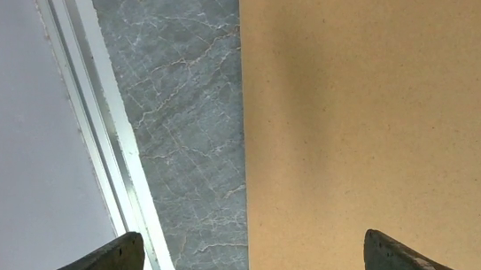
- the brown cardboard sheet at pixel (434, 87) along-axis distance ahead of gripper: 3 inches
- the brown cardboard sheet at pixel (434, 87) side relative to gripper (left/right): right
